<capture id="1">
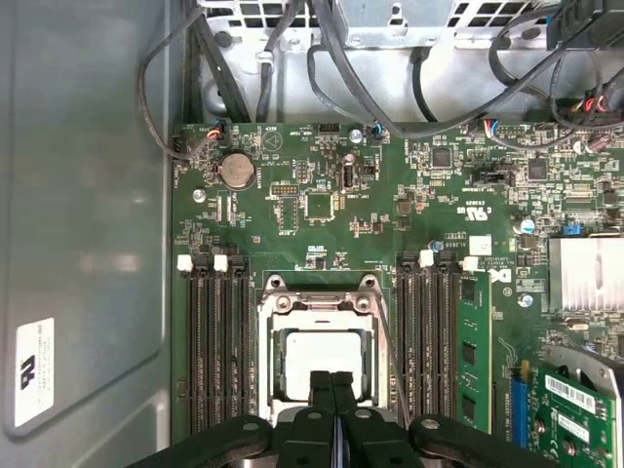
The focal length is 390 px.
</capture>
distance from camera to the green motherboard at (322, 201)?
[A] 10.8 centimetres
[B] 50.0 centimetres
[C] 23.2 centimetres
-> C
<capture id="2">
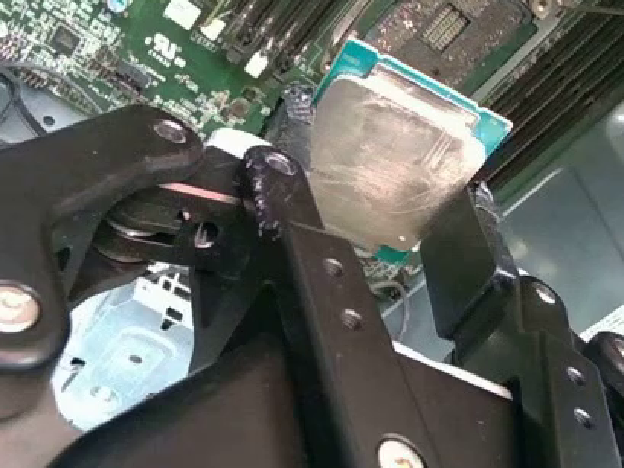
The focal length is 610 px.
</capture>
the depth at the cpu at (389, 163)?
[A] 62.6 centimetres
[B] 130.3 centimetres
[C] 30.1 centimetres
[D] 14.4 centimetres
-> D
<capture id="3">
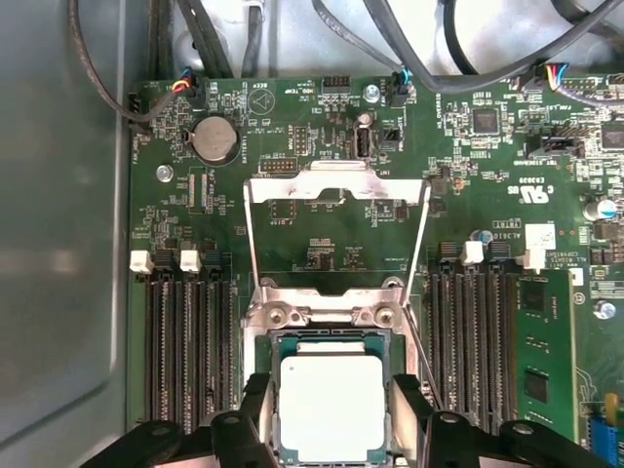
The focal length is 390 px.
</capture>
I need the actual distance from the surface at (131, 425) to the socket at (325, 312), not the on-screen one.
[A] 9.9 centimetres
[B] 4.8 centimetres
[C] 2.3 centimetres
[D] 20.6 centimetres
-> A
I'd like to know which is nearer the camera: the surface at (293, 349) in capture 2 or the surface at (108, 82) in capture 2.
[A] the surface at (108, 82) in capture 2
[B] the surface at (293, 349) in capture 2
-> B
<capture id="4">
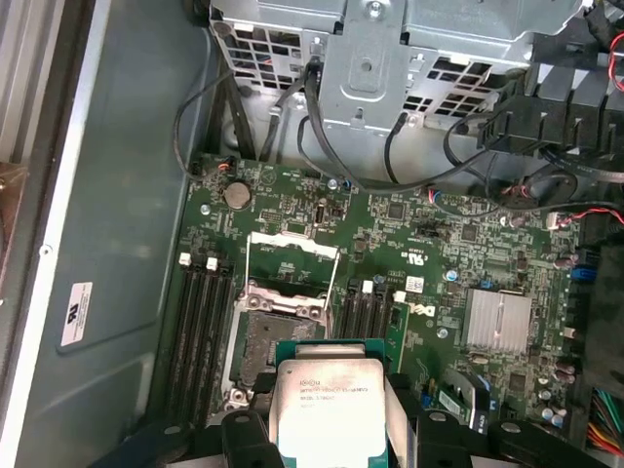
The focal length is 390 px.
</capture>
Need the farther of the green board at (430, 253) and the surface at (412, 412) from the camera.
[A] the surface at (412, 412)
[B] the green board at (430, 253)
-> B
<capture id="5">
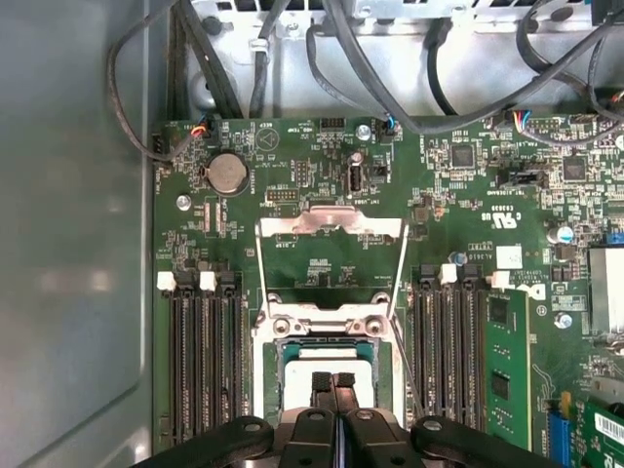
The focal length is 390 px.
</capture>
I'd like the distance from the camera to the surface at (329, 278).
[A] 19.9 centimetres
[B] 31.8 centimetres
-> A
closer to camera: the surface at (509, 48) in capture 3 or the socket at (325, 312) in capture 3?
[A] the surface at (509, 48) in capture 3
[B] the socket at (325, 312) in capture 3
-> B
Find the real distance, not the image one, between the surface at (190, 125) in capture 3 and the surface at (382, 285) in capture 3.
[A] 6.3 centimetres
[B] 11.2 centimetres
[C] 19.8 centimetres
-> B
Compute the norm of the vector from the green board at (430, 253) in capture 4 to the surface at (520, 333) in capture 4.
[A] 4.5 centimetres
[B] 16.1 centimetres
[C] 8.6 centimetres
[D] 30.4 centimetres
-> C
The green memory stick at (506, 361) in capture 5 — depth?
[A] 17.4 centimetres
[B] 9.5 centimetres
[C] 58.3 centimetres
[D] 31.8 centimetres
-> A
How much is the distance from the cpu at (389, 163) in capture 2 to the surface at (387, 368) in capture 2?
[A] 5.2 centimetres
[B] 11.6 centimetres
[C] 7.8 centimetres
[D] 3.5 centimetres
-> C
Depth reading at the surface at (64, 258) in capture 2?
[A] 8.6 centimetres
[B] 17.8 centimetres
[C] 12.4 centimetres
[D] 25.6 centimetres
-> A
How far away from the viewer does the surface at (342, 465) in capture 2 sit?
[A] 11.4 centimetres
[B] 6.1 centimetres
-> B
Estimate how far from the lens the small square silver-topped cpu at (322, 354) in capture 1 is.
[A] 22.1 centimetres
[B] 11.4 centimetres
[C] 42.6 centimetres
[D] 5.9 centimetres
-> A
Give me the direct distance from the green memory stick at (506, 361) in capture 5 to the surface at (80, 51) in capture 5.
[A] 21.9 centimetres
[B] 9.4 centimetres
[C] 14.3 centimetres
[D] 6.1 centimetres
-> A
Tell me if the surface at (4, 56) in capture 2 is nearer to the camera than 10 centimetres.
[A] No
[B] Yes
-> A
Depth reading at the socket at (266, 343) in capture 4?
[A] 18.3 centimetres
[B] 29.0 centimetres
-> B
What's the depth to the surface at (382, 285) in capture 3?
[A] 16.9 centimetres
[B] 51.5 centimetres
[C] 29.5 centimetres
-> A
